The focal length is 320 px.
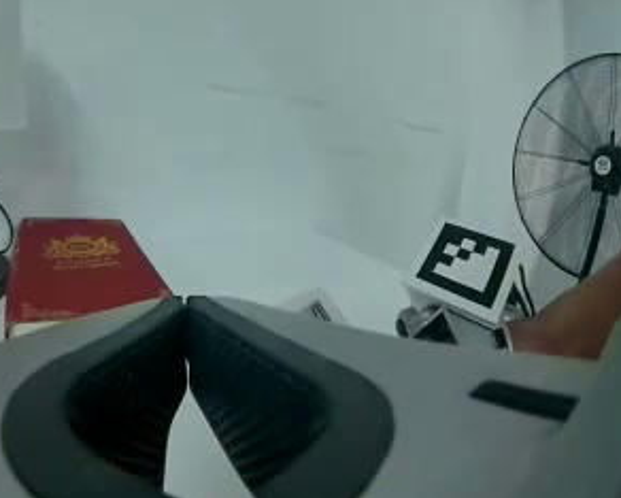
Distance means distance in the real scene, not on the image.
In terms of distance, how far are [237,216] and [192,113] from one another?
0.759 feet

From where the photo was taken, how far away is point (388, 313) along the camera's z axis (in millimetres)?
572

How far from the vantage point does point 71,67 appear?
0.318m

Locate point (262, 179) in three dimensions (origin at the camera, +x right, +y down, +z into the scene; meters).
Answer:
(-0.094, -0.140, 0.658)

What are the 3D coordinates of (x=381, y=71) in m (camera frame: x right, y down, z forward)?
(0.223, -0.460, 0.830)

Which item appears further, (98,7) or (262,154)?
(262,154)

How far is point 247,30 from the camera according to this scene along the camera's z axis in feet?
1.660

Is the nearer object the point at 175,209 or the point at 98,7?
the point at 98,7

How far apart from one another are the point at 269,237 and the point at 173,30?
0.460m

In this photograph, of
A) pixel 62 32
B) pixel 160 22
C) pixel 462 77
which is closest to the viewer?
pixel 62 32

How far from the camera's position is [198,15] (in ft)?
1.404

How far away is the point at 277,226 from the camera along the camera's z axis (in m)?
0.738

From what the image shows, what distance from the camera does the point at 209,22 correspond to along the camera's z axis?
0.447 m

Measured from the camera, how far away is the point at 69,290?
0.276 meters

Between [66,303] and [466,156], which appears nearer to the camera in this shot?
[66,303]

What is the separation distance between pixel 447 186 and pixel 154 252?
3.982 ft

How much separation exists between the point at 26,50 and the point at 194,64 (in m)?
0.283

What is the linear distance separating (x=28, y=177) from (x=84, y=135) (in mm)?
111

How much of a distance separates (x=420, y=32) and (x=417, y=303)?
102.3cm

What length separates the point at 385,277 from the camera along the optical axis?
68.5cm

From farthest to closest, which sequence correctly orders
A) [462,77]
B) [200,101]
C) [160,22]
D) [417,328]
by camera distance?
1. [462,77]
2. [200,101]
3. [160,22]
4. [417,328]

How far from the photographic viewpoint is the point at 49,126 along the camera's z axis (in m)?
0.333

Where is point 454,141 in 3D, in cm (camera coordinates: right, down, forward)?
(59.3, -38.9, 130.1)
